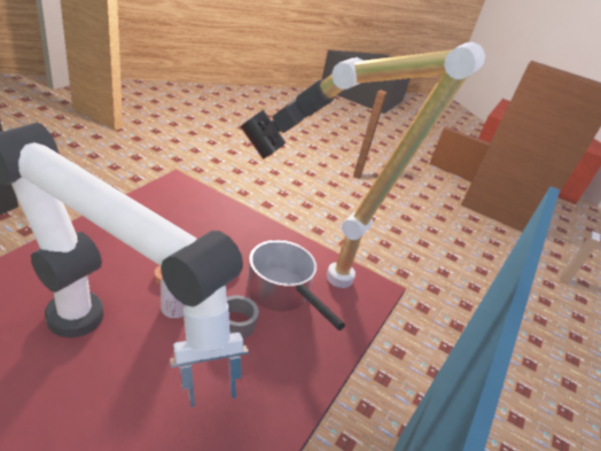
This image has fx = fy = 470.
Query: Which of these is closer to the viewer: the pot near <286, 271> or the surface at <178, 311>?
Result: Going with the surface at <178, 311>.
Query: Which of these is closer to the viewer: the surface at <145, 214> or the surface at <244, 303>?
Result: Going with the surface at <145, 214>.
Query: Which of these is closer to the viewer: the surface at <552, 295> or the mug near <256, 132>?
Result: Going with the mug near <256, 132>.
